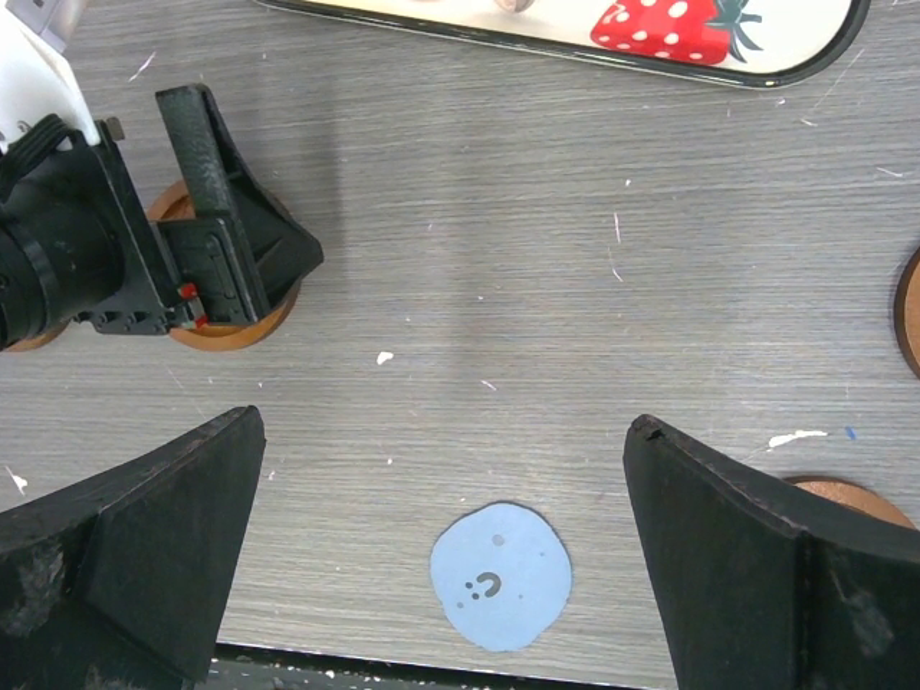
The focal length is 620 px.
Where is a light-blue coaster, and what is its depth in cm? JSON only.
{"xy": [499, 559], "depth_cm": 36.7}
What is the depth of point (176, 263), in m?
0.277
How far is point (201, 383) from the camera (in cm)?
39.8
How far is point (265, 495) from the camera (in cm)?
39.5
